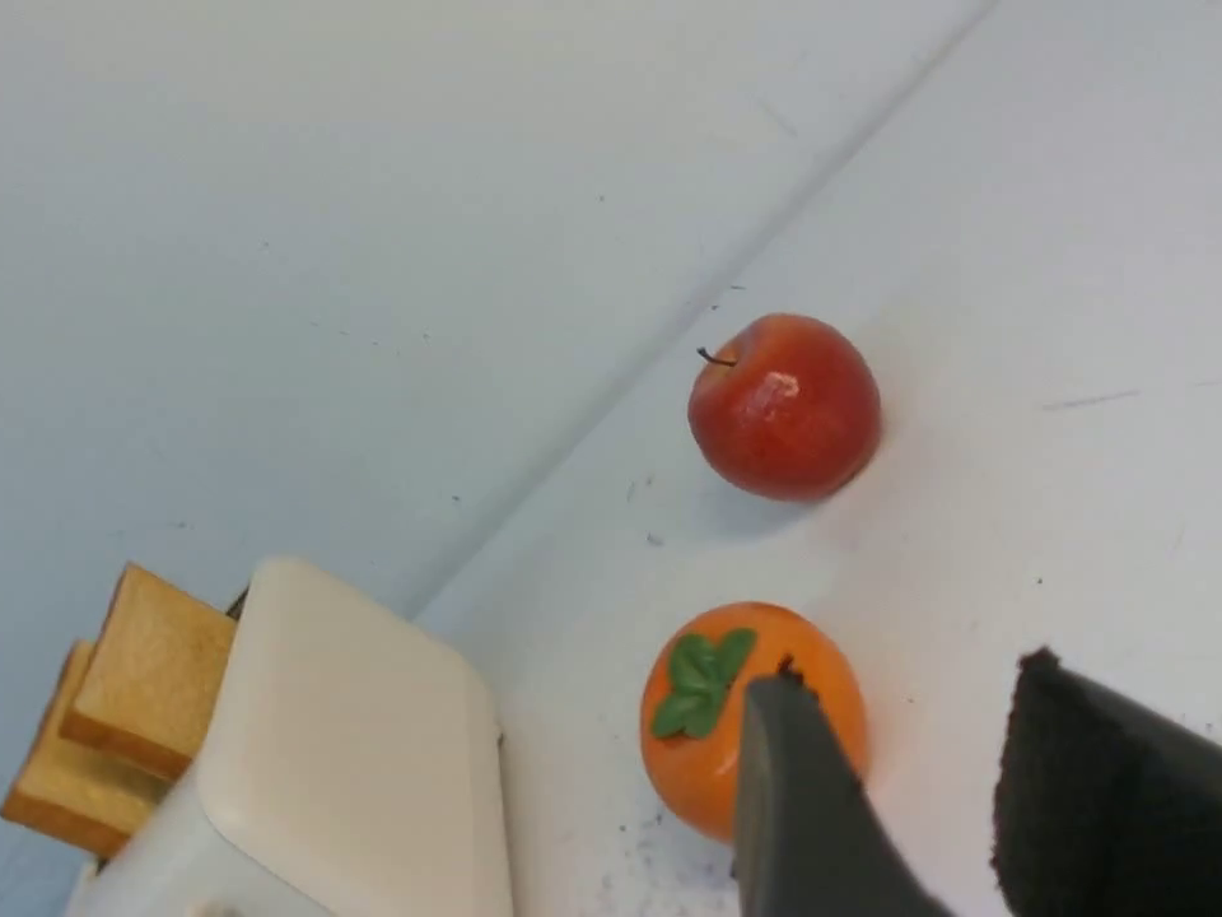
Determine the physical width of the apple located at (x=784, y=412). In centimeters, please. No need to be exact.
8 cm.
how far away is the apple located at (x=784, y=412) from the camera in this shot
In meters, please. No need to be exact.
0.48 m.
